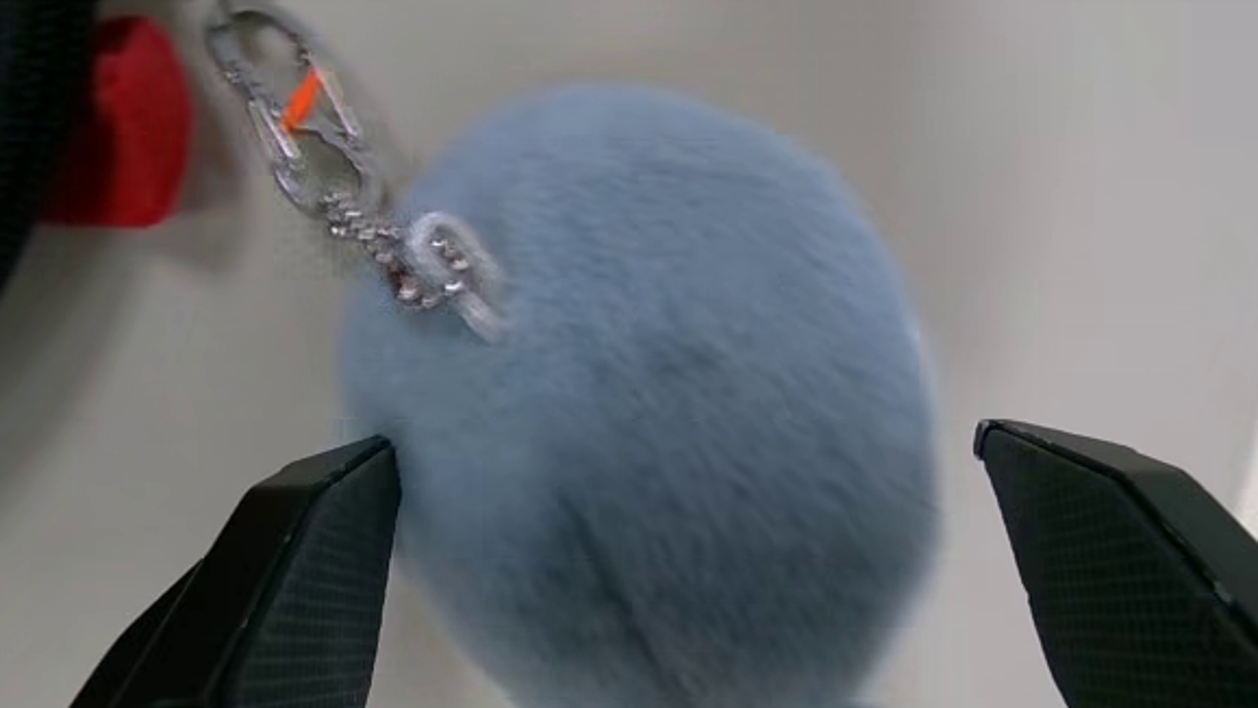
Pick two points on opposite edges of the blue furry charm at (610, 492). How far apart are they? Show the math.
Real span ≈ 6.3 cm
Endpoints: (404, 562), (927, 385)
Apparent span = sqrt((927 - 404)^2 + (562 - 385)^2) = 552 px
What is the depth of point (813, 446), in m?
0.089
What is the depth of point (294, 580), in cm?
7.0
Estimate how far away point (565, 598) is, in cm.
9.1
